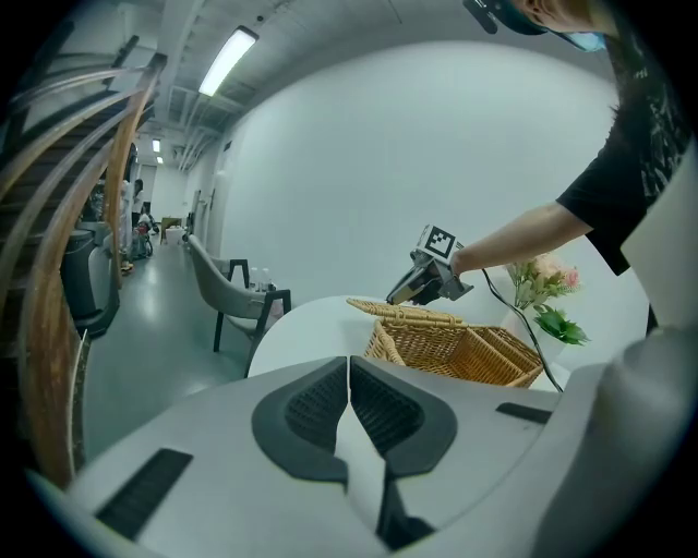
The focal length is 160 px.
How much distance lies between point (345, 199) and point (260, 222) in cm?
80.4

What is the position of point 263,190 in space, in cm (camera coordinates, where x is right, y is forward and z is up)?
(-68.3, 115.3, 69.8)

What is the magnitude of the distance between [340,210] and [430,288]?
23.98 inches

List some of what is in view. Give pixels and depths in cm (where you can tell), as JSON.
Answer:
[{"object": "lifted lid", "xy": [404, 312]}, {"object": "box", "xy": [470, 348], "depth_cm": 22.8}]

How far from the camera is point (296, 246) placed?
0.970 metres

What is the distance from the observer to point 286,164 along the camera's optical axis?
990mm

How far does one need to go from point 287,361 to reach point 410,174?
740 mm

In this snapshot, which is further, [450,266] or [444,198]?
[444,198]

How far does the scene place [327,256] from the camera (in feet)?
2.770

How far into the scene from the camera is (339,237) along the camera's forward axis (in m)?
0.794

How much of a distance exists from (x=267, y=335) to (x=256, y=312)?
0.422 metres

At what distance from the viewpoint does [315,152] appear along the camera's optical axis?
0.844 m

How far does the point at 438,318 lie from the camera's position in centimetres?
22.6

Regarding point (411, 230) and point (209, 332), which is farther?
point (209, 332)

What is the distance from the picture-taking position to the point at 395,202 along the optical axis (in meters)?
0.636

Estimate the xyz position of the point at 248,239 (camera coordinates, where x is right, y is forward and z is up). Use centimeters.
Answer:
(-88.4, 130.8, 33.3)

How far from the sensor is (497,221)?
1.449ft

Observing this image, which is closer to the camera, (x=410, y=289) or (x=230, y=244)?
(x=410, y=289)
